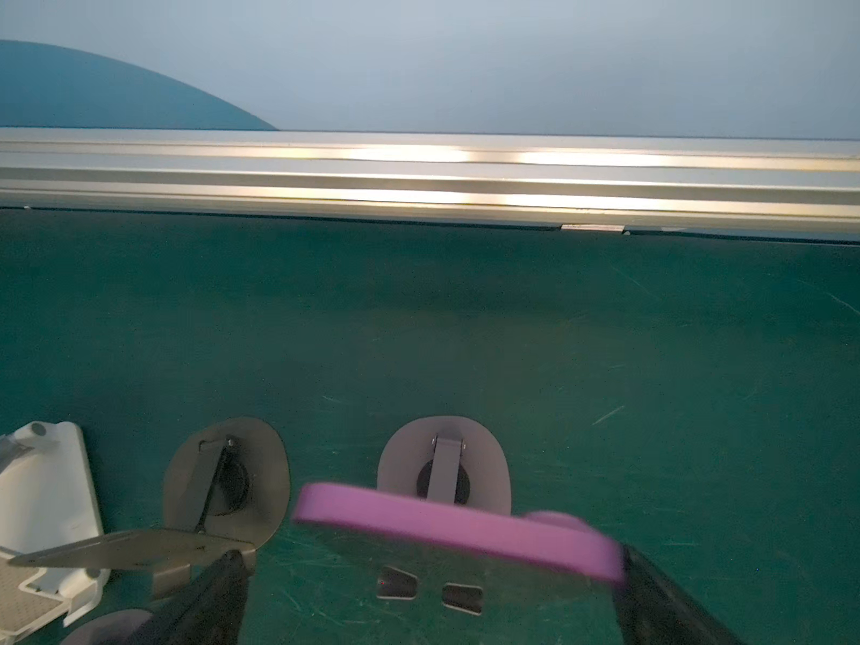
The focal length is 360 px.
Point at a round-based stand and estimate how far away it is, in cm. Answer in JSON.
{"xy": [247, 507], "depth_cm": 22.7}
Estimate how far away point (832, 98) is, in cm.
18.2
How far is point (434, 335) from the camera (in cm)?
25.8
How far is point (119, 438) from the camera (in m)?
0.248
